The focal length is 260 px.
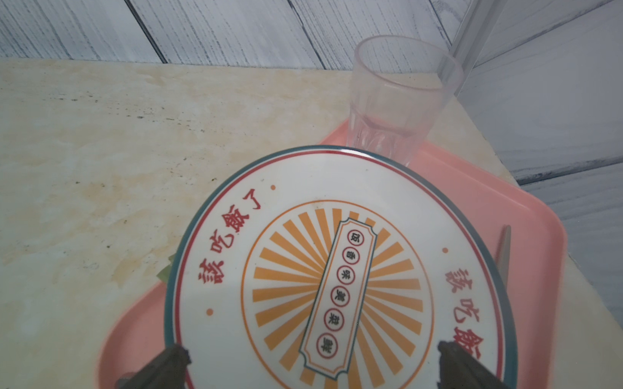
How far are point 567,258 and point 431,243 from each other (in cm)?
13.9

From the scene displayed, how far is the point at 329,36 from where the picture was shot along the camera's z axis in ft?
1.25

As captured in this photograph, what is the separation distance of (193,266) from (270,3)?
0.34 metres

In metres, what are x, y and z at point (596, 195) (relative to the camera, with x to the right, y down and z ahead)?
(0.274, 0.000, 0.243)

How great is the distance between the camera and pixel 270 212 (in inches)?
7.34

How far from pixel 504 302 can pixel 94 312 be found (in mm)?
255

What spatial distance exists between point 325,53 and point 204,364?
15.51 inches

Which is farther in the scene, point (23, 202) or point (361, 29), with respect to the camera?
point (361, 29)

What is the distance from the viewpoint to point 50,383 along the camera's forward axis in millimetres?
138

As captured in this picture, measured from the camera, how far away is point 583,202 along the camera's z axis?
0.25 metres

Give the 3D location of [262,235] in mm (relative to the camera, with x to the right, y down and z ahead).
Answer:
(-34, 27, 177)

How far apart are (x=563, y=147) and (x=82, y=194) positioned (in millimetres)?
467

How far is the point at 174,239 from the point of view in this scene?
0.20m

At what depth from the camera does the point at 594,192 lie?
245 mm

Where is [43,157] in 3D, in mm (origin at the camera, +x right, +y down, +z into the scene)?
(-240, -31, 233)

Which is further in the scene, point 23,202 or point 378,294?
point 23,202

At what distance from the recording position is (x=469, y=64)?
39.9 cm

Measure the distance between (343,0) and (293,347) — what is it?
39.2 centimetres

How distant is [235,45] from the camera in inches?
14.63

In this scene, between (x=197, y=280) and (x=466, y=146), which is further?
(x=466, y=146)

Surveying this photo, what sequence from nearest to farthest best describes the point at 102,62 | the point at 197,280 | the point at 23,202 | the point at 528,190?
the point at 197,280
the point at 23,202
the point at 528,190
the point at 102,62

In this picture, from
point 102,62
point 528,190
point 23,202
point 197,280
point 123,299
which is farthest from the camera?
point 102,62

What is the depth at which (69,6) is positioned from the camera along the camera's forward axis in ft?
1.06
